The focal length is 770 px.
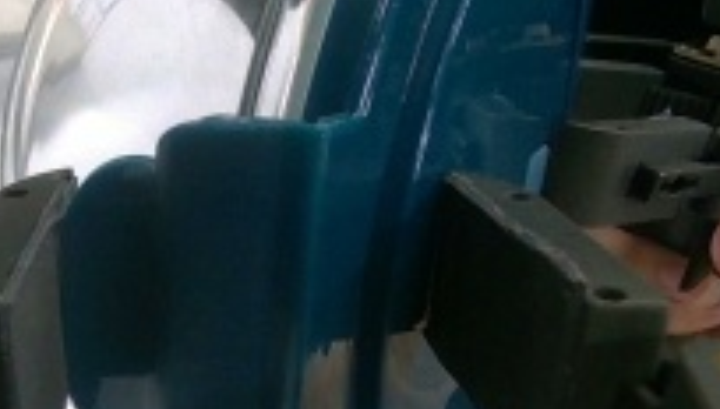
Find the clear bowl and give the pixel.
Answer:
(164, 5)

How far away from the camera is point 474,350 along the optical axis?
10.4cm

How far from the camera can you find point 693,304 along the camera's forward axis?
0.264m

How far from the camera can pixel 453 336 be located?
0.364 feet

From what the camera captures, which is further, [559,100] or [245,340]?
[559,100]

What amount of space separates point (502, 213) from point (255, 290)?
33mm

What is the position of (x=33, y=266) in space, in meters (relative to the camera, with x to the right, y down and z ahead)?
(-0.037, 0.007, 0.082)

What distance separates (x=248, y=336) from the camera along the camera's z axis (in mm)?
92

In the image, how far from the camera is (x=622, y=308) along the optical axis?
83mm

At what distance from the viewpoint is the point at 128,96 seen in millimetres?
127

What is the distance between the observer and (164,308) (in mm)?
95

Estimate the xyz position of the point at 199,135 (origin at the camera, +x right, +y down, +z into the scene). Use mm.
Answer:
(-19, -8, 88)

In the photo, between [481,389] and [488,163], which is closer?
[481,389]

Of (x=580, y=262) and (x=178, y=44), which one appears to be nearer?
(x=580, y=262)

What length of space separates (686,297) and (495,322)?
185 mm

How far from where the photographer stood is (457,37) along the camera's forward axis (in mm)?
108
